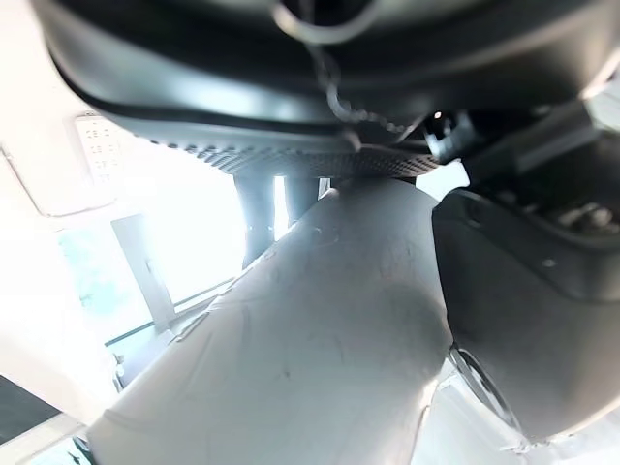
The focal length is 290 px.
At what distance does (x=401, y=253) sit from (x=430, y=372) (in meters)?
0.031

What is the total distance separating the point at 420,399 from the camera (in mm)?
63

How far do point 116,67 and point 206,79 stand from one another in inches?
0.54

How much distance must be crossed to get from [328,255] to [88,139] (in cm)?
85.0

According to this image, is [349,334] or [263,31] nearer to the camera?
[263,31]

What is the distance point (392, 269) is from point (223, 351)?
4.6cm

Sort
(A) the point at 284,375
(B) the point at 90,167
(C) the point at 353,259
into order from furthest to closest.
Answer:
(B) the point at 90,167 > (C) the point at 353,259 > (A) the point at 284,375

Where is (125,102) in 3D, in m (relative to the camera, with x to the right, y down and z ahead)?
(-0.035, -0.026, 0.051)

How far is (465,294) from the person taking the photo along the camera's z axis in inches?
2.40

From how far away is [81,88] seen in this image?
0.161 feet

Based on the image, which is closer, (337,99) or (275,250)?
(337,99)

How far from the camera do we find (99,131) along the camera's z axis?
0.676 meters

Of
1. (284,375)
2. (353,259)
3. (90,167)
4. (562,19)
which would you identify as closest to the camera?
(562,19)

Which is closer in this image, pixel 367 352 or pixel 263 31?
pixel 263 31

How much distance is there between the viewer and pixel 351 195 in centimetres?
9.6

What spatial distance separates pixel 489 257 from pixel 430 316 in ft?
0.084

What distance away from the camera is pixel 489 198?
5.1cm

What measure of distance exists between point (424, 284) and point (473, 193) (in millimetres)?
31

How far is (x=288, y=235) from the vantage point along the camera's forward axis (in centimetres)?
8.7

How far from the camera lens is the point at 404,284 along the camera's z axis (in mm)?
76

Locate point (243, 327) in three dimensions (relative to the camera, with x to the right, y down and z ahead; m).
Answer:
(-0.018, 0.018, 0.064)

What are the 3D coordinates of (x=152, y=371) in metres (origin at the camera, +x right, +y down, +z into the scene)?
(-0.037, 0.026, 0.062)

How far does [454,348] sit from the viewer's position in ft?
0.235
